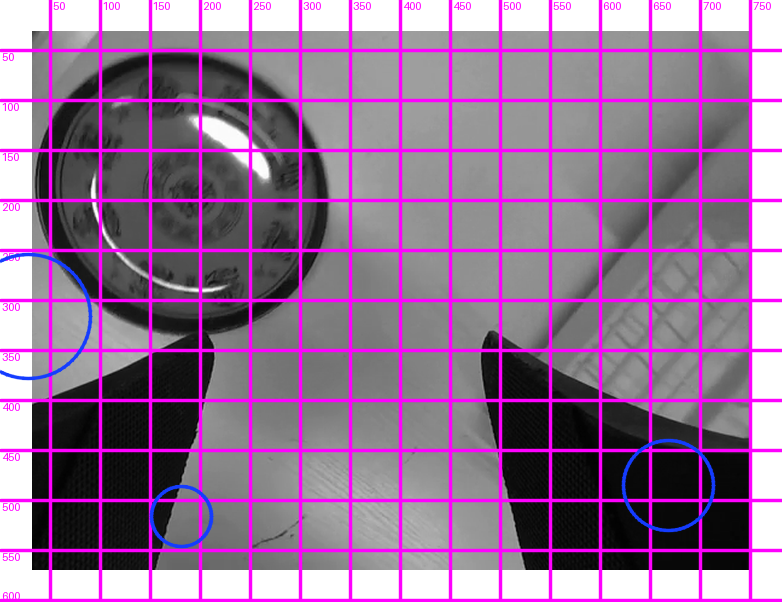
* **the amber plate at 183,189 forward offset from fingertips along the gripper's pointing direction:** 127 mm.
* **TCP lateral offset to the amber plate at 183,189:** 96 mm to the left.
